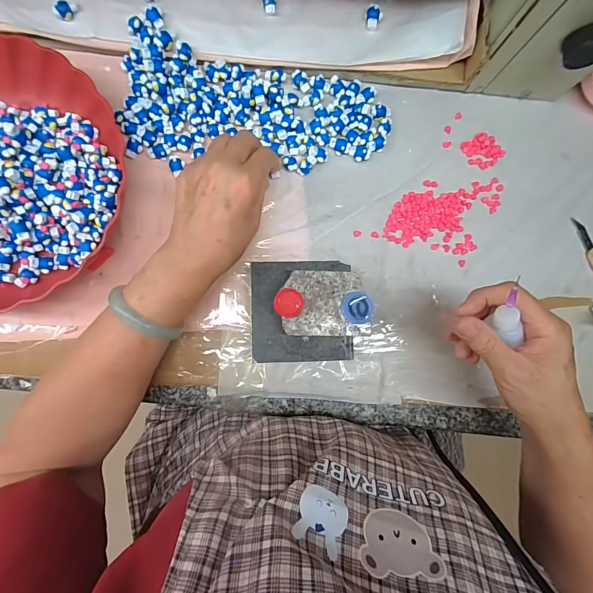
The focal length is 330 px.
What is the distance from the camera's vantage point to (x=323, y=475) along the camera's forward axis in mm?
227

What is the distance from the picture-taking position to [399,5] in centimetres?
34.6

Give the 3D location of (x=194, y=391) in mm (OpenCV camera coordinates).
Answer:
(-105, 98, 333)

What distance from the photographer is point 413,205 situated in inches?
13.92

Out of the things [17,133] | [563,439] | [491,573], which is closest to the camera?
[491,573]

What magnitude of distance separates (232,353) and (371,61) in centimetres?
32.8

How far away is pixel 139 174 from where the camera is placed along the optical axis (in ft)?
1.111

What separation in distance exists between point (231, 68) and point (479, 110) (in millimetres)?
269

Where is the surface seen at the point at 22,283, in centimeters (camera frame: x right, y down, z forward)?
(-26.4, -1.2, 31.0)

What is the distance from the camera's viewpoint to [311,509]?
209 millimetres

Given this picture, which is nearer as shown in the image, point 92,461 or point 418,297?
point 92,461

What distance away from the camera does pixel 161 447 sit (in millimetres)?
370

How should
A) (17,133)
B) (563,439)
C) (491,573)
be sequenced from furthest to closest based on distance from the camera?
1. (17,133)
2. (563,439)
3. (491,573)

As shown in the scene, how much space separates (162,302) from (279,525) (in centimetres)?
17.6

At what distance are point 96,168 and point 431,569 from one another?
0.405 m

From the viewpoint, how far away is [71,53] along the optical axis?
12.87 inches

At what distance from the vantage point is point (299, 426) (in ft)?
0.956

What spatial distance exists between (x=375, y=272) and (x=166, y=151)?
247 mm

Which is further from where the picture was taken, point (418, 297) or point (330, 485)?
point (418, 297)

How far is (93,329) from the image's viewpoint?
0.864 ft

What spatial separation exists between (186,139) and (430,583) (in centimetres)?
40.3

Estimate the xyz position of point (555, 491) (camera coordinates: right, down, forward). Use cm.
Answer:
(21.3, 16.1, 27.4)
